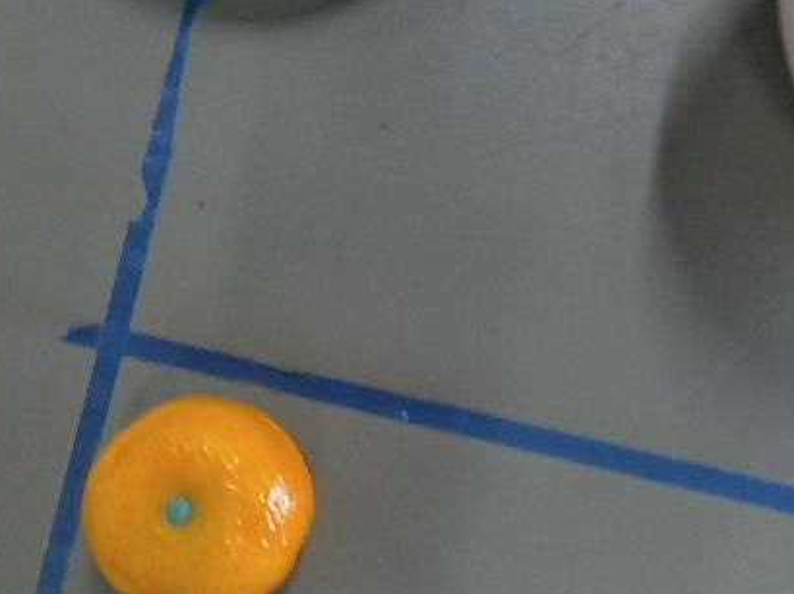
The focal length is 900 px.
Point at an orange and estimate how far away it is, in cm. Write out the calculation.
Position in the image: (200, 494)
Endpoints: (117, 591), (280, 428)
Apparent size = √((280 - 117)² + (591 - 428)²) = 231 px
Real size ≈ 7.3 cm
Depth = focal length × real size / apparent size = 900 × 7.3 / 231 = 28.4 cm
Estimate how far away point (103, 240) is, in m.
0.34
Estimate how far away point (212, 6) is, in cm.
34.1
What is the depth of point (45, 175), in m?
0.34
